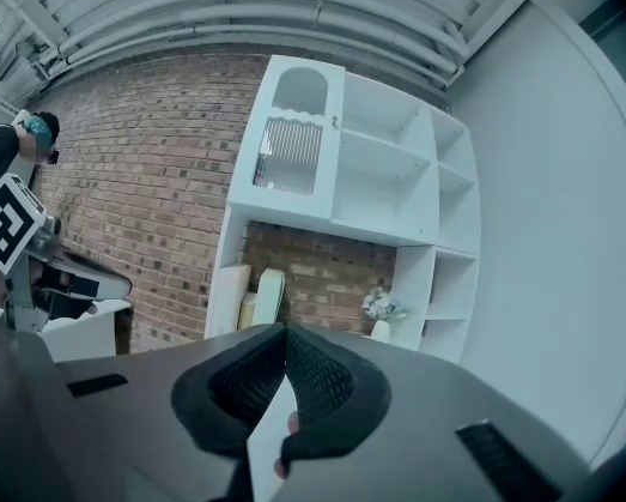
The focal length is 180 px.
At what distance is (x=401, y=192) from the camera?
0.785m

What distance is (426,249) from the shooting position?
0.626 m

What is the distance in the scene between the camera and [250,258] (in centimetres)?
76.4

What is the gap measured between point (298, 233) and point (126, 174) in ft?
3.299

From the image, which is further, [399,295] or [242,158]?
[399,295]

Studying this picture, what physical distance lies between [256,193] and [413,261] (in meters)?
0.630

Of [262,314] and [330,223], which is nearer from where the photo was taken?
[262,314]

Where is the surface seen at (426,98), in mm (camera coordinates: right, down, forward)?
(908, -1111, 1006)

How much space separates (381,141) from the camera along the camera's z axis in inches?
22.02

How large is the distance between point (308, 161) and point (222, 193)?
47.1 centimetres

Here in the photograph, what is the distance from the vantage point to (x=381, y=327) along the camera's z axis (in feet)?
2.130

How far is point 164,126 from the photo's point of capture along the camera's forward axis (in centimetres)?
65.9

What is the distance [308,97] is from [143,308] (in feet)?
3.886

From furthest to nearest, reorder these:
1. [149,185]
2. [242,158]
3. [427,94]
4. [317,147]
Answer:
[427,94] > [149,185] > [317,147] > [242,158]

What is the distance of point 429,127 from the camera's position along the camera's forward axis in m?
0.616

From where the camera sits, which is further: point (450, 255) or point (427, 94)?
point (427, 94)

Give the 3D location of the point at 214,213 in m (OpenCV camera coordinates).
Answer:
(-0.443, -0.164, 0.734)

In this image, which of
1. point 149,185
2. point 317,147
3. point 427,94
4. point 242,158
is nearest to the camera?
point 242,158

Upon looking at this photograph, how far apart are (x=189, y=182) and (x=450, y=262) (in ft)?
4.265

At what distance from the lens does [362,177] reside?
0.799 metres

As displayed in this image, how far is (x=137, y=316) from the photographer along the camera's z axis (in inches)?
25.51

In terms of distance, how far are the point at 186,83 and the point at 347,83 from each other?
0.983 m

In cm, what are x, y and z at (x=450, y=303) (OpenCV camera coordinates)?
(63.1, 24.8, 73.6)
